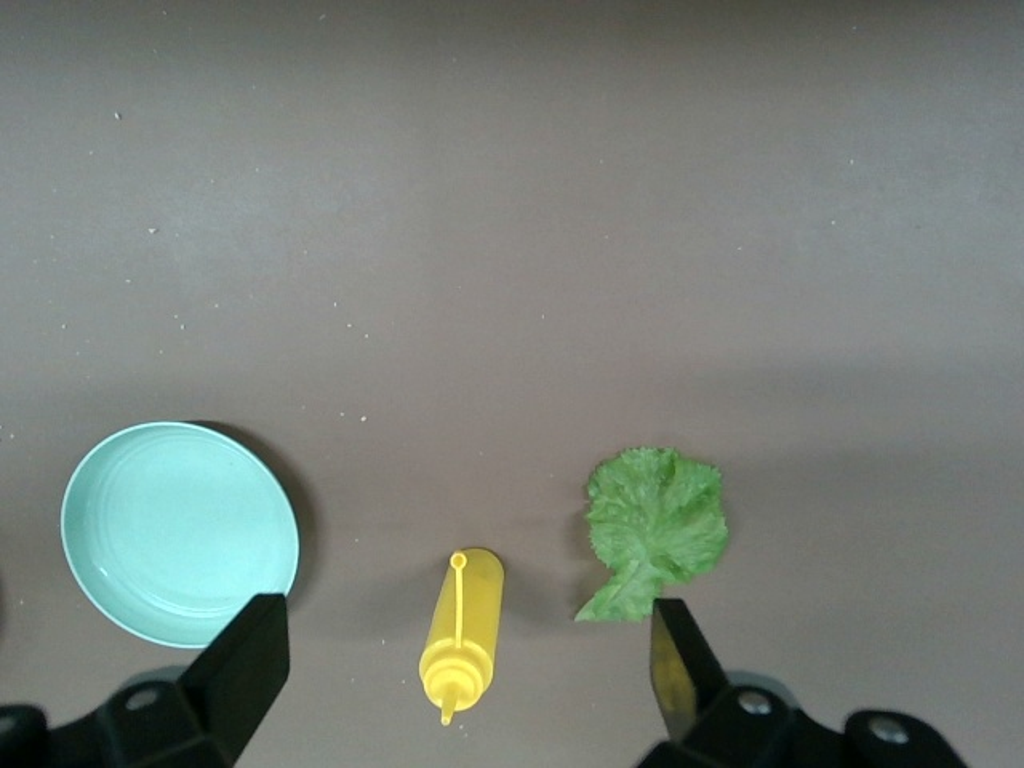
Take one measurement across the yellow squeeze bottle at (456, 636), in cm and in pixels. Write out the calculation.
Physical size ~ 4.6 cm
Opposite edges: (430, 633), (496, 641)
Size in the image = sqrt((496 - 430)**2 + (641 - 633)**2) = 66 px
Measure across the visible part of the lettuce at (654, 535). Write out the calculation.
Physical size ~ 14.3 cm
Opposite edges: (648, 613), (662, 449)
Size in the image = sqrt((662 - 648)**2 + (613 - 449)**2) = 165 px
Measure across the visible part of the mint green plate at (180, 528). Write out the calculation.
Physical size ~ 19.1 cm
Opposite edges: (83, 589), (266, 469)
Size in the image = sqrt((266 - 83)**2 + (589 - 469)**2) = 219 px
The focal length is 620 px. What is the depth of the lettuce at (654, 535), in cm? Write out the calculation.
Depth = focal length * physical size / size in the image = 620 * 14.3 / 165 = 53.7 cm
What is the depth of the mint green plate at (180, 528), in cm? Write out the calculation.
Depth = focal length * physical size / size in the image = 620 * 19.1 / 219 = 54.1 cm
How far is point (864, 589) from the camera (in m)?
0.521
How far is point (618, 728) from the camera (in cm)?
55.2
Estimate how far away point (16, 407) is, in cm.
51.9
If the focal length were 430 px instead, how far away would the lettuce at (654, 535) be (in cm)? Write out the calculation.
Depth = focal length * physical size / size in the image = 430 * 14.3 / 165 = 37.3 cm
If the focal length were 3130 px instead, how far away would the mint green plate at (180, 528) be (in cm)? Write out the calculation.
Depth = focal length * physical size / size in the image = 3130 * 19.1 / 219 = 273.0 cm
